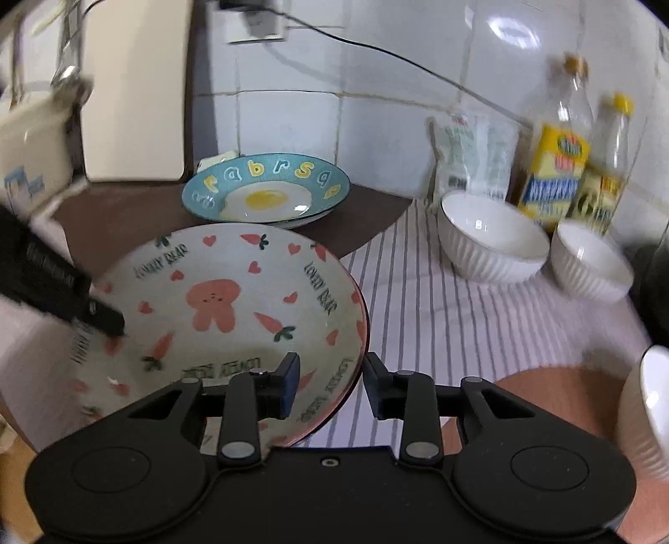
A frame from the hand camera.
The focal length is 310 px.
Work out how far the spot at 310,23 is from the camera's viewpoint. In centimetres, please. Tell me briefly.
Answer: Estimated at 29.0 cm.
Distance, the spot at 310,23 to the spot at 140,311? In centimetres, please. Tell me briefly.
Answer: 38.6 cm or so.
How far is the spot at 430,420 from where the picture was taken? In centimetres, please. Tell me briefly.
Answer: Roughly 6.8 cm from the viewpoint.
